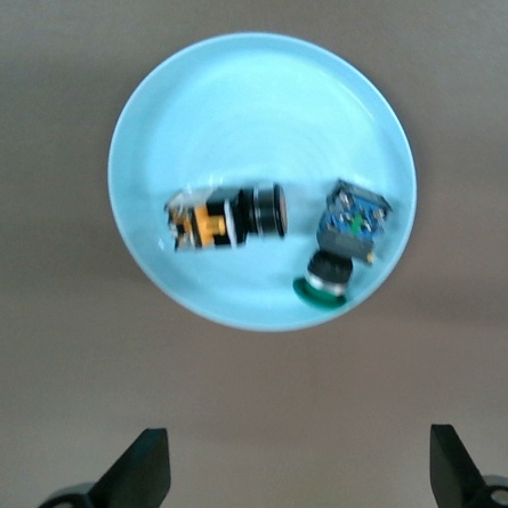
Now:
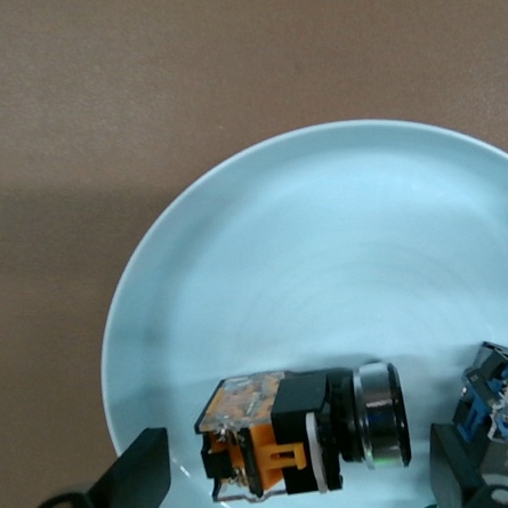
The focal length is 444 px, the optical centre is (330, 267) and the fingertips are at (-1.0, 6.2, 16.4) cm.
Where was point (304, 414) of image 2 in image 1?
[223, 200]
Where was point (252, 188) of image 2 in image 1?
[198, 70]
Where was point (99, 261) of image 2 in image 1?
[102, 109]
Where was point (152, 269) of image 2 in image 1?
[136, 116]
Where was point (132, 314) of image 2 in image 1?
[125, 145]
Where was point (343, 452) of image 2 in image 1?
[247, 230]
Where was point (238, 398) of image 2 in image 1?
[189, 195]
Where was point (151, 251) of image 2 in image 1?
[135, 107]
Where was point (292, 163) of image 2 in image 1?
[223, 56]
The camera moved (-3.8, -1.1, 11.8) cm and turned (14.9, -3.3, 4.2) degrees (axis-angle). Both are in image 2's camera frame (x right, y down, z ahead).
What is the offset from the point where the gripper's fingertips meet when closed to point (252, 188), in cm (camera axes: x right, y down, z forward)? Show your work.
In image 1: (198, 70)
Lens distortion: small, but the shift is too small to rely on once the turn is undone
Depth by eye ≈ 15.1 cm
Right of the camera = (x - centre x) · depth / focal length = (252 - 330) · 15.1 / 444 = -2.7 cm
Down from the camera = (y - centre y) · depth / focal length = (188 - 267) · 15.1 / 444 = -2.7 cm
From the fingertips = (right, down, depth) - fingertips = (-2.7, -2.7, 15.1) - (-1.0, 6.2, 16.4) = (-1.7, -8.9, -1.3) cm
Is that point where the fingertips would close? no
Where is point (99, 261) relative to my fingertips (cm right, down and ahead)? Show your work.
In image 1: (102, 109)
Lens distortion: small, but the shift is too small to rely on once the turn is undone
Depth by eye ≈ 16.4 cm
Right of the camera = (x - centre x) · depth / focal length = (99 - 330) · 16.4 / 444 = -8.5 cm
Down from the camera = (y - centre y) · depth / focal length = (261 - 267) · 16.4 / 444 = -0.2 cm
From the fingertips = (right, down, depth) - fingertips = (-8.5, -0.2, 16.4) - (-1.0, 6.2, 16.4) = (-7.5, -6.4, 0.0) cm
Is that point where the fingertips would close? no
